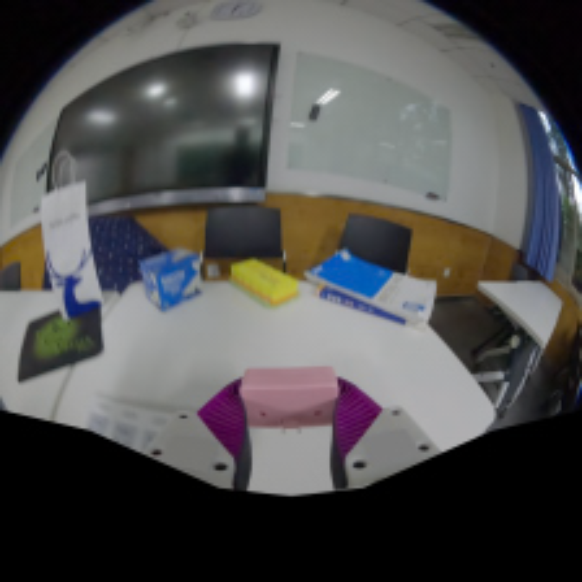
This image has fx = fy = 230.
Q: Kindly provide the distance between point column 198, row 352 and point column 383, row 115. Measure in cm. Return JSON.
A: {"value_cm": 179.1}
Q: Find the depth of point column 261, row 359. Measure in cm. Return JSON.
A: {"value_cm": 33.1}
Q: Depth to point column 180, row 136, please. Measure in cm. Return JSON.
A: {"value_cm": 96.1}
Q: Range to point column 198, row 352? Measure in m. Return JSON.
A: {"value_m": 0.327}
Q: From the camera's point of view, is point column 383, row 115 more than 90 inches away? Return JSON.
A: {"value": false}
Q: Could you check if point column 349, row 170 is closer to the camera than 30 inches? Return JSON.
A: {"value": false}
